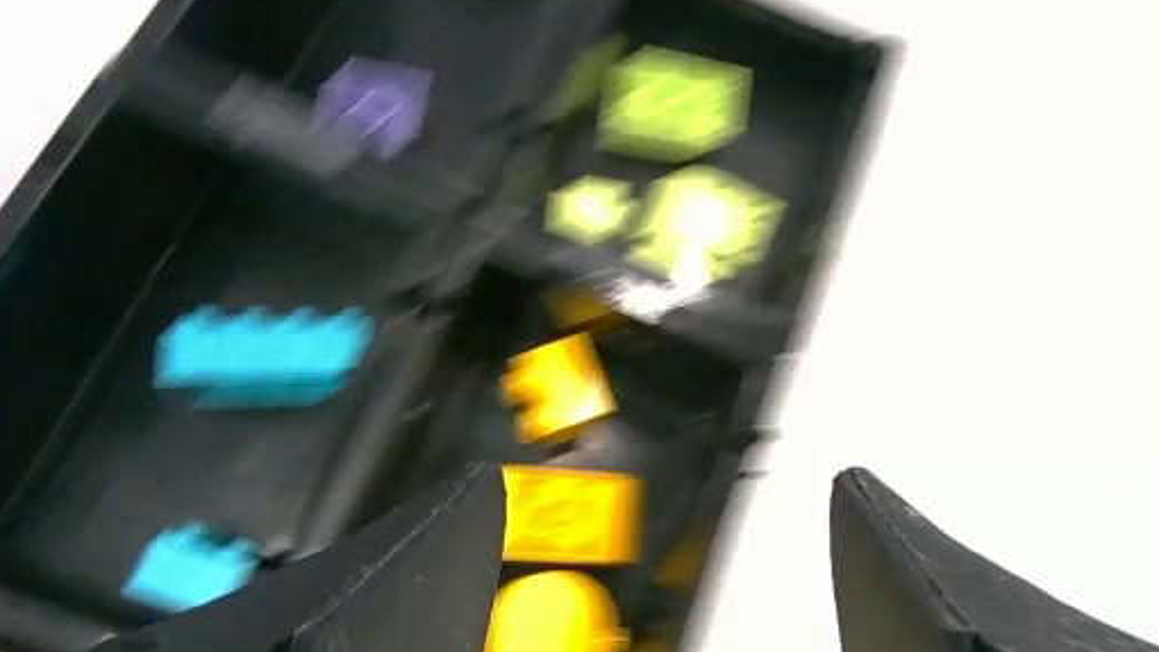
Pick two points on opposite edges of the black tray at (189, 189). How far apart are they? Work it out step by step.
Physical size: about 23.2 cm
Opposite edges: (21, 185), (746, 447)
Size in pixels = sqrt((746 - 21)^2 + (447 - 185)^2) = 771 px
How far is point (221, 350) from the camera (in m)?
0.301
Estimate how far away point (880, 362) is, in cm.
39.3
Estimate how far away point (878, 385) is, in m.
0.390
